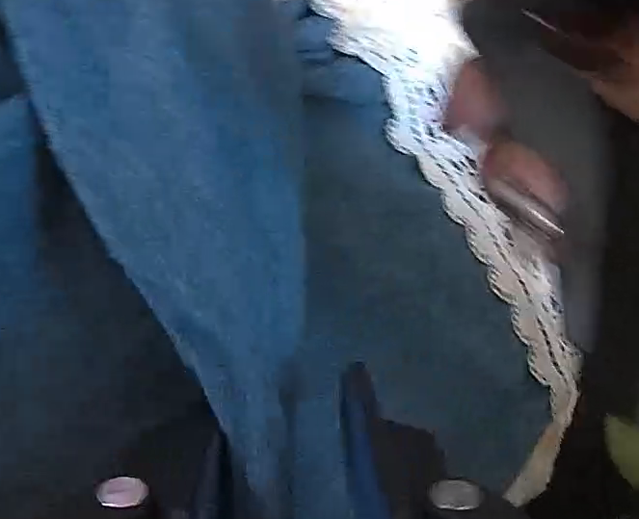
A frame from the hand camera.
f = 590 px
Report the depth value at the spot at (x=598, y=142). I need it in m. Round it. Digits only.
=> 0.11
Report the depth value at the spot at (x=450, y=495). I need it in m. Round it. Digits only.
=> 0.08
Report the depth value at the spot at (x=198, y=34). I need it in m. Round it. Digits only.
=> 0.16
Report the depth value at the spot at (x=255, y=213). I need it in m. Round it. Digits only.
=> 0.14
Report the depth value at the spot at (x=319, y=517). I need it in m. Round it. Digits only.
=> 0.13
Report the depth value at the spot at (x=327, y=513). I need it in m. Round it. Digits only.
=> 0.13
